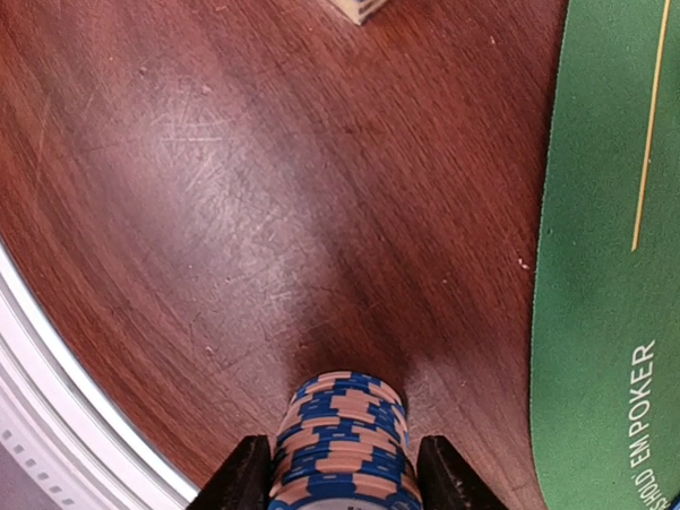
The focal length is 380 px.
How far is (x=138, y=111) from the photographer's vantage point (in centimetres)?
10.2

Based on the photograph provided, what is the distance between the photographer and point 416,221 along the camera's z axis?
0.341ft

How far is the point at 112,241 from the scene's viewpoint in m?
0.114

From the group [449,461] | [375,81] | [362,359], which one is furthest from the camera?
[362,359]

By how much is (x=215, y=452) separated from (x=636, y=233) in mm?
171

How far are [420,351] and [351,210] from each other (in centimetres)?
4.8

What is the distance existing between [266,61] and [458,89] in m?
0.053

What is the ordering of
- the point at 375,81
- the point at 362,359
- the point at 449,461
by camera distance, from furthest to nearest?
the point at 362,359, the point at 375,81, the point at 449,461

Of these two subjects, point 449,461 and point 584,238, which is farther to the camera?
point 584,238

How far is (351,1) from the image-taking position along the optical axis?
7.6 cm

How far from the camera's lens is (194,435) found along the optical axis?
133 millimetres

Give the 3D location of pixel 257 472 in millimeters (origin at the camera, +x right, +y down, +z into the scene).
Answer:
(-18, 47, 72)

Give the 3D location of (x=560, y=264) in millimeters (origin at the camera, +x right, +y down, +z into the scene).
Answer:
(66, 3, 101)

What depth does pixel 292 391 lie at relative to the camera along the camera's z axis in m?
0.122

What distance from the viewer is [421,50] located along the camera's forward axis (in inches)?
3.59

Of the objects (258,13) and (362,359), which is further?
(362,359)

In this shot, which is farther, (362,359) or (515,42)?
(362,359)

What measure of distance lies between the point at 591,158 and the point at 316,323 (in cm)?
9.6

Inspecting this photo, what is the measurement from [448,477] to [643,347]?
0.095 m

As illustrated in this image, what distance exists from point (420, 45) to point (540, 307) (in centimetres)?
8.3

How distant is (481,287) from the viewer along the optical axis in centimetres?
10.7

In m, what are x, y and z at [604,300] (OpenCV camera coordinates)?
(0.085, 0.015, 0.103)

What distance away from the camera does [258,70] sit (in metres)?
0.096
